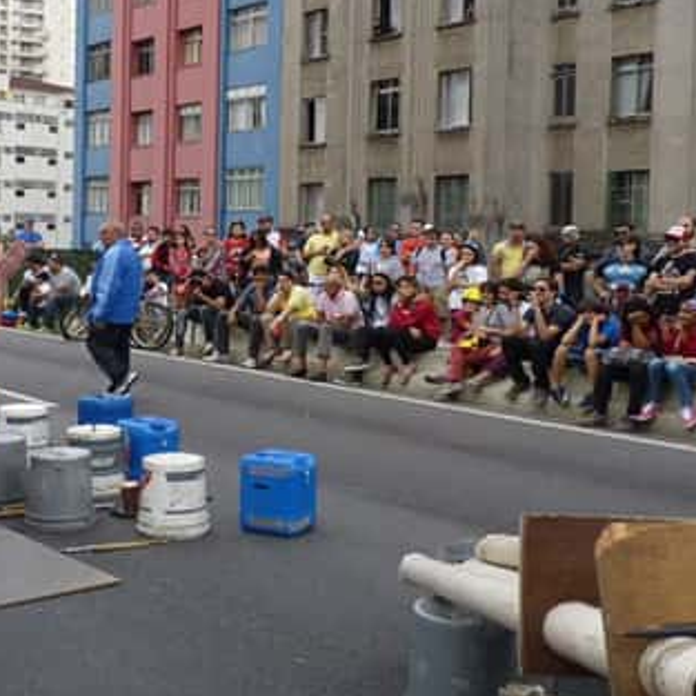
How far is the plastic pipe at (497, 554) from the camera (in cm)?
456.2
